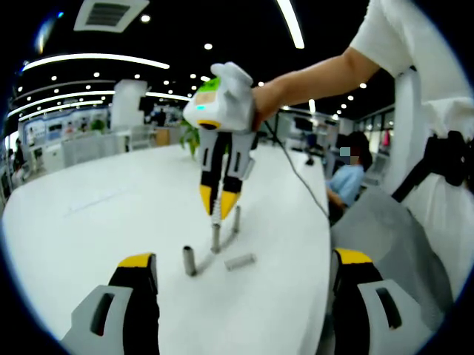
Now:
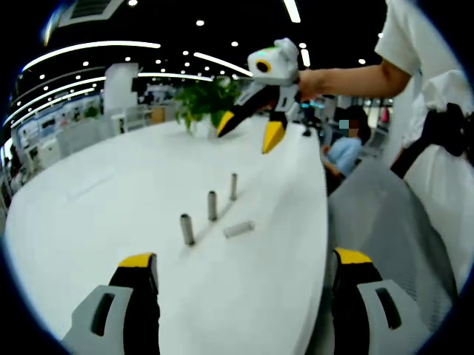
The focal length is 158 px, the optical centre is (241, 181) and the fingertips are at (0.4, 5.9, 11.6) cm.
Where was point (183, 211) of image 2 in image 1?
[185, 242]
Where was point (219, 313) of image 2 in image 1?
[220, 341]
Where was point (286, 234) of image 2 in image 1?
[289, 267]
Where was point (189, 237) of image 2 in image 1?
[192, 268]
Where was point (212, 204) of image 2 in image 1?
[216, 236]
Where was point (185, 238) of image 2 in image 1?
[187, 269]
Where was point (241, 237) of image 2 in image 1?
[243, 270]
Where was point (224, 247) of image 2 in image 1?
[225, 279]
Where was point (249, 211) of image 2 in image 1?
[252, 243]
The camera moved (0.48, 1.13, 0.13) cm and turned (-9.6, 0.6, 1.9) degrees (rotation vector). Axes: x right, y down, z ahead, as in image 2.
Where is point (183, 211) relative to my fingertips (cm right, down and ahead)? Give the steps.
Match in image 1: (185, 242)
Lens distortion: small
Corrected for the turn = (185, 242) rotated by (9.6, -0.6, -1.9) degrees = (187, 215)
Shift in x = 187 - 183 = 4 px, too small to triangulate
Depth ≈ 28.3 cm
Right of the camera ≈ -11.2 cm
Down from the camera ≈ 5.7 cm
From the fingertips = (right, down, depth) - fingertips = (-11.2, 5.7, 28.3) - (0.4, 5.9, 11.6) = (-11.6, -0.2, 16.7) cm
If I closed now, would that point be between the fingertips? no
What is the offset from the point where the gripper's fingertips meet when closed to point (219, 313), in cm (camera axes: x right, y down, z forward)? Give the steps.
Match in image 1: (220, 341)
Lens distortion: too large to triangulate
Depth ≈ 13.2 cm
Right of the camera ≈ -2.6 cm
Down from the camera ≈ 15.3 cm
From the fingertips = (right, down, depth) - fingertips = (-2.6, 15.3, 13.2) - (0.4, 5.9, 11.6) = (-3.0, 9.4, 1.6) cm
If I closed now, would that point be between the fingertips? no
